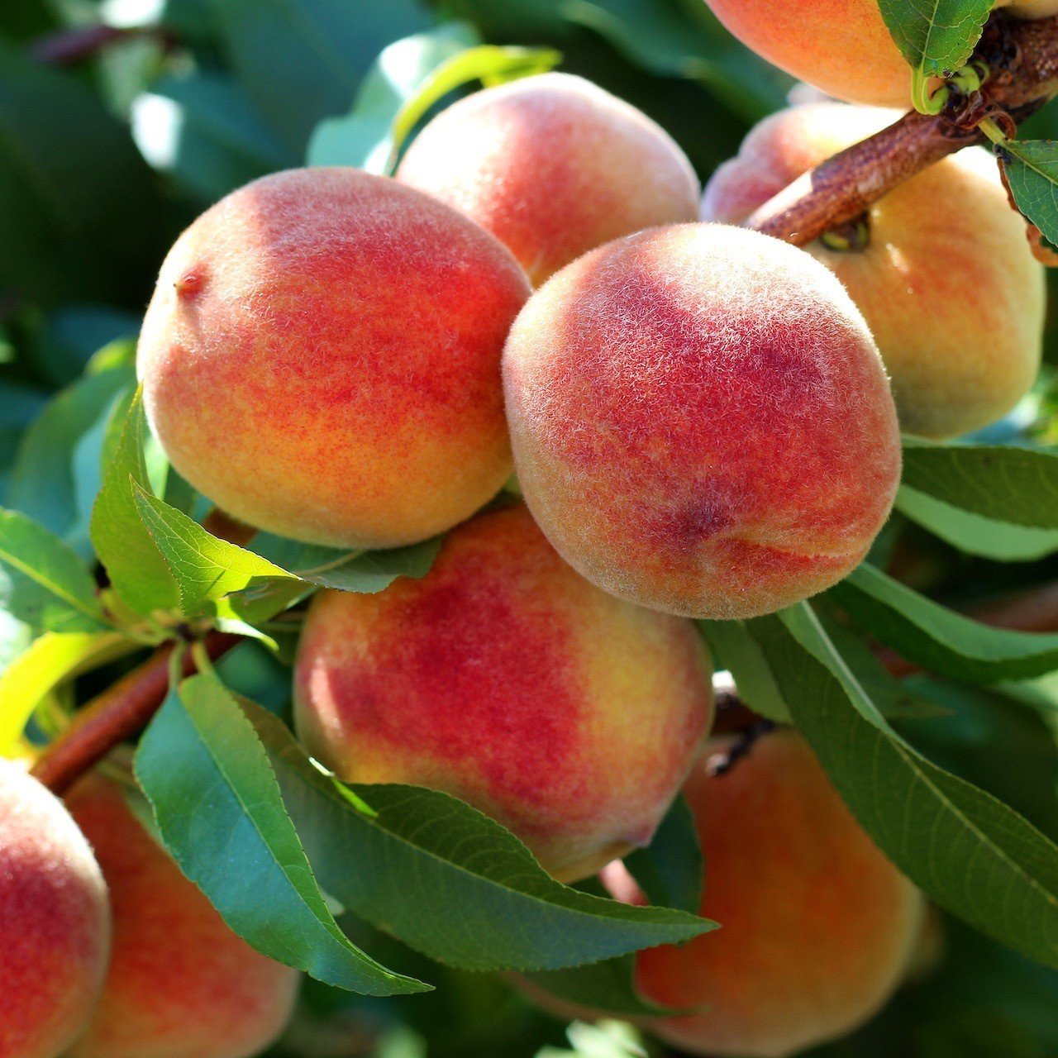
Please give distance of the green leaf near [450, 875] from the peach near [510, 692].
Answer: 3.2 centimetres
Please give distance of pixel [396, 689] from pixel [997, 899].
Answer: 11.0 centimetres
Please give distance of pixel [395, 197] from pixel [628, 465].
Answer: 6.8 centimetres
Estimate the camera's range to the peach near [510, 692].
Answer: 32.7 centimetres
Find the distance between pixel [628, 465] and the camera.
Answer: 29.1 centimetres
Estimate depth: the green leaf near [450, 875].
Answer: 32.7 centimetres
